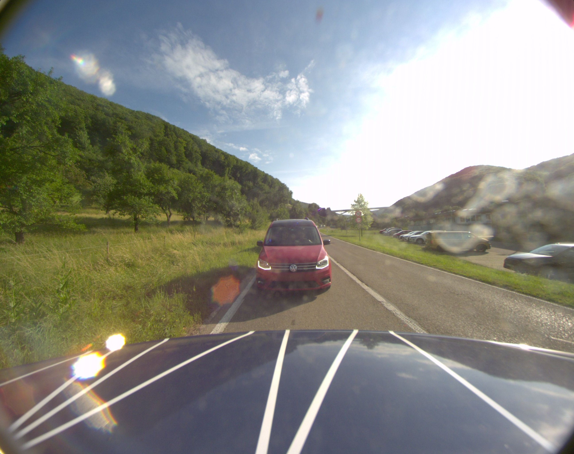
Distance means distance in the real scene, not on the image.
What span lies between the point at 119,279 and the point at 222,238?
13432mm

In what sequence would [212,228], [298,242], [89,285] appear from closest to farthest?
[89,285] < [298,242] < [212,228]

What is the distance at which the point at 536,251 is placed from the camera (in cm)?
1072

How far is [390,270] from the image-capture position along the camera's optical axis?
7567mm

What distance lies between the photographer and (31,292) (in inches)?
195

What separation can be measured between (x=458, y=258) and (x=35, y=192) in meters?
26.0

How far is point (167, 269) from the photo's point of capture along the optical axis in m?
7.76

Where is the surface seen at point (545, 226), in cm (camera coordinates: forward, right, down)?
(2020, 2578, -29)

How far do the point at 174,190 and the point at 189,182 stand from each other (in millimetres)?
2259

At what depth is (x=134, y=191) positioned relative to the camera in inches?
687

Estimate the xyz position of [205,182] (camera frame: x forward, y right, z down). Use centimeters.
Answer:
(2716, -1118, -623)

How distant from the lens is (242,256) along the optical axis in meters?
10.5

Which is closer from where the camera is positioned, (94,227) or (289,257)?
(289,257)

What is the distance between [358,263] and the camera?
8.81 meters

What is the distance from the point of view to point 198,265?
8365 millimetres

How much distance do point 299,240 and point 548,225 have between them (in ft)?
96.2

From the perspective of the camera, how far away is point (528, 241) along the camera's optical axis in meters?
22.9

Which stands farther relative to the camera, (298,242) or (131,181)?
(131,181)

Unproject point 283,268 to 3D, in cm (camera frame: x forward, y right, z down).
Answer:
(420, -11, 81)

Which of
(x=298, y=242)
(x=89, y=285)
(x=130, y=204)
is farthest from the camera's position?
(x=130, y=204)

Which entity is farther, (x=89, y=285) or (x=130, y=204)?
(x=130, y=204)

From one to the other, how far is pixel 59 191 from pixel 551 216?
135 feet

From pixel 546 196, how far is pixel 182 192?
140ft
